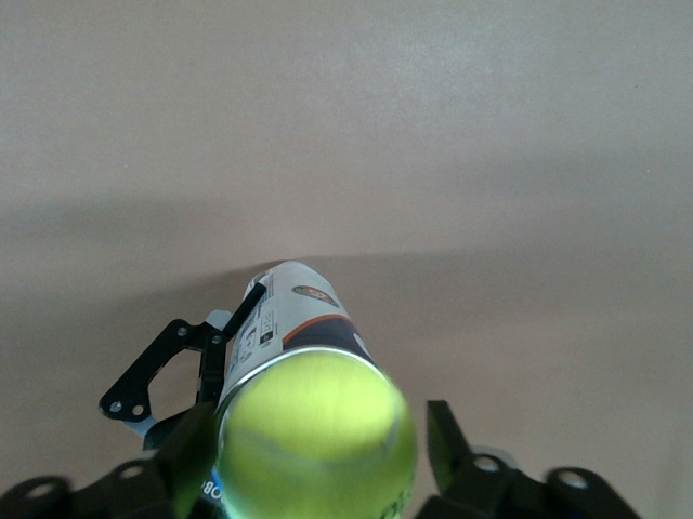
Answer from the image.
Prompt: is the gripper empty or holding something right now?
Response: holding something

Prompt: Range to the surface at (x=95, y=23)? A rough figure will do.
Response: 283 millimeters

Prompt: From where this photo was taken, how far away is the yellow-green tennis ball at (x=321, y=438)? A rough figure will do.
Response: 149 millimeters

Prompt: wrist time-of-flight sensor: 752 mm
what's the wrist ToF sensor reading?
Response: The wrist time-of-flight sensor reads 752 mm.

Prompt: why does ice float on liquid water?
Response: Ice is less dense than liquid water because water expands as it freezes.

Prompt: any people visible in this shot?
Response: no, nobody in view

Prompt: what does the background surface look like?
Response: It's a plain, smooth greyish-beige surface with soft shadows on it.

